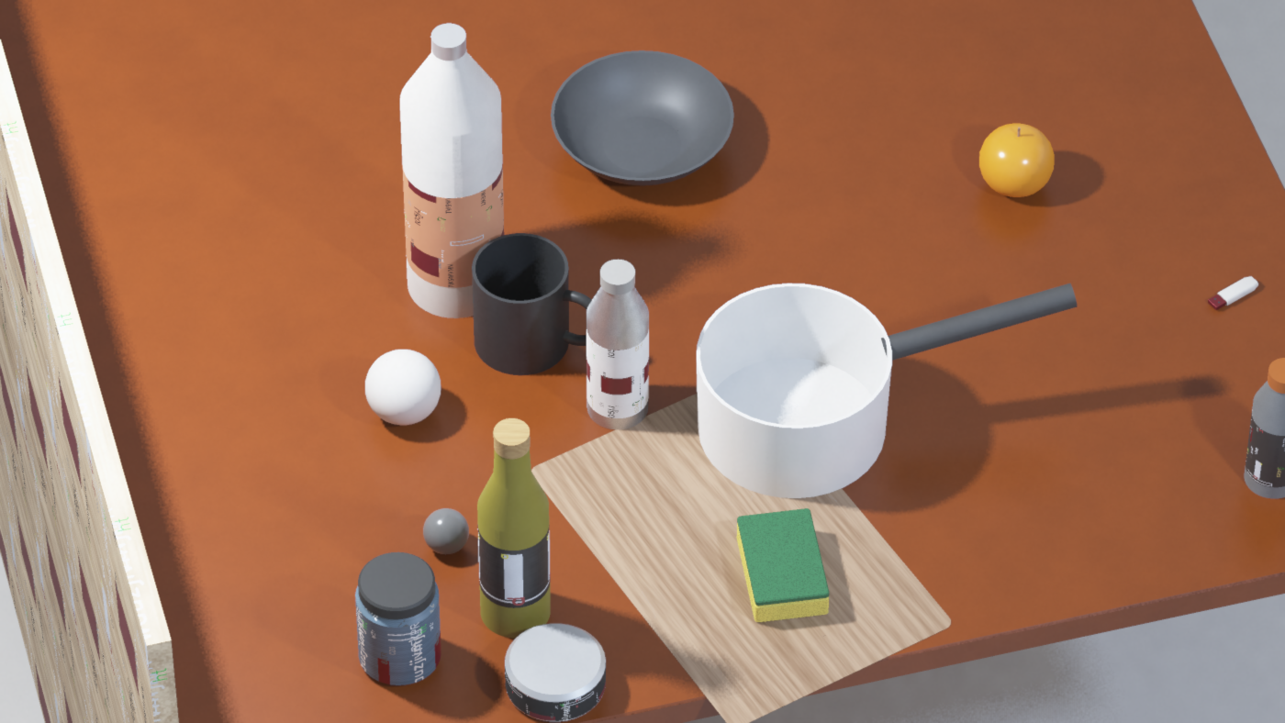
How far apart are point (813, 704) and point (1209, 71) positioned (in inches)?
37.20

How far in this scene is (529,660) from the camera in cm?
473.7

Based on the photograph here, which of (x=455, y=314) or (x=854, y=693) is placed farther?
(x=854, y=693)

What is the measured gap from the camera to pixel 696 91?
5.207 metres

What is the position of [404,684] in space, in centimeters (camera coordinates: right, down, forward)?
(-20.1, 27.3, 475.5)

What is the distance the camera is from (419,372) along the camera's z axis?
4.920 metres

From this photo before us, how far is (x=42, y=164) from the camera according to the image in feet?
16.981

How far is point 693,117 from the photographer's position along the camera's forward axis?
204.87 inches

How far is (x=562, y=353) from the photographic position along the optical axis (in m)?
5.011

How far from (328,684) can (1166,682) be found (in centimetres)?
139.5

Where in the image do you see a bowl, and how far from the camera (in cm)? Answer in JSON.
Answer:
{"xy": [642, 116], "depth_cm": 521.4}

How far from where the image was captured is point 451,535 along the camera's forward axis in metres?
4.833

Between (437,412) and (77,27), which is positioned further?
(77,27)

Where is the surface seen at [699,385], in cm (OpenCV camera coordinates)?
(5.0, 2.1, 488.9)

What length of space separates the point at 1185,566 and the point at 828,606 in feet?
1.032

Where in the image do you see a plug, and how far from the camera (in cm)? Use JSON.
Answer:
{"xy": [1233, 293], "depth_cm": 506.1}

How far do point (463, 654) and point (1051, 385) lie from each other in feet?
1.972

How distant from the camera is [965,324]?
490.0 cm
